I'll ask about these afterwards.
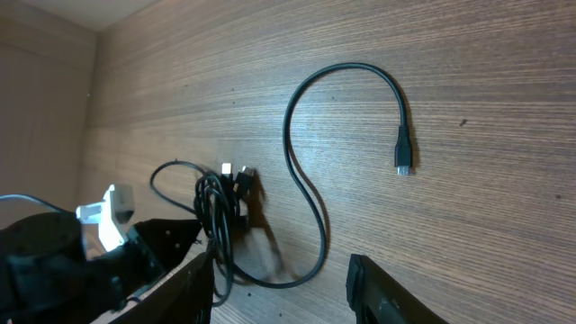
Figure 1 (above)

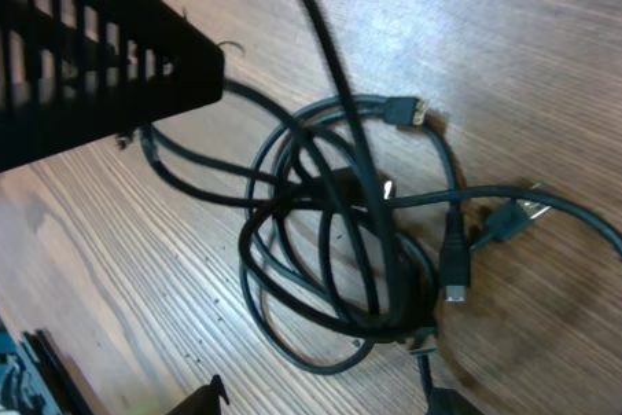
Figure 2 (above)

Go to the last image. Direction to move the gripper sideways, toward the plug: right.
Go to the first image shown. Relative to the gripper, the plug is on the right.
